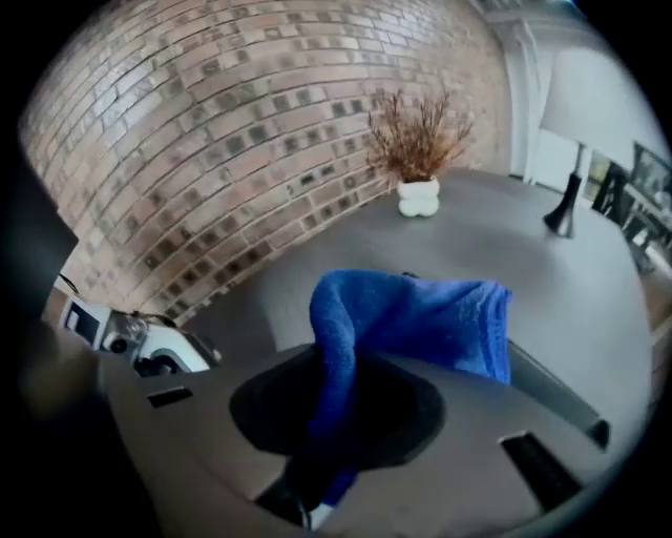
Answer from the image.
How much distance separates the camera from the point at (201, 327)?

11.9 in.

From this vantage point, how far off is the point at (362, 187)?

22.3 in.

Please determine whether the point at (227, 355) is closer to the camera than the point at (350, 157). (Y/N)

Y.

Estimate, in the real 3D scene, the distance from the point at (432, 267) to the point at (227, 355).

15.4 in.

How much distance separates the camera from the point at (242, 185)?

14.6 in.

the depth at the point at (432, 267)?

9.5 in.

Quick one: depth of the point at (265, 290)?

13.0 in.

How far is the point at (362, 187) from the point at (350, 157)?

4.9 in.

